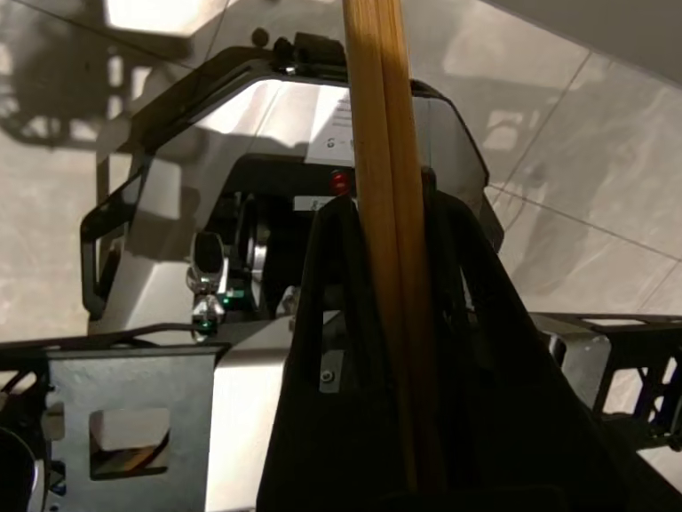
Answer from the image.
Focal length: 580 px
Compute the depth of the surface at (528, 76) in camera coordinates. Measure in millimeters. 994 millimeters.
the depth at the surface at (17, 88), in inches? 31.1 inches.
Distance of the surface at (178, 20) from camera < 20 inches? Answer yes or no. No.
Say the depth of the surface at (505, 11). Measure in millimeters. 919 millimeters.
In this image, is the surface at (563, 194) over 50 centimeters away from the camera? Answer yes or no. Yes.
